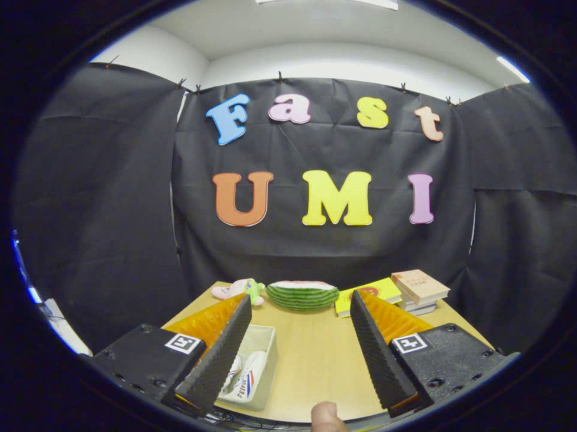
The z-distance from the camera to the pale storage box at column 262, row 342 is 15.2 inches.
In terms of distance to the camera, between the yellow book at column 386, row 289 and the spot at column 399, row 268 the larger belongs to the spot at column 399, row 268.
Looking through the camera, the spot at column 393, row 89 is about 36.0 inches away.
The z-distance from the camera to the watermelon-slice cushion at column 302, row 296 is 26.6 inches.
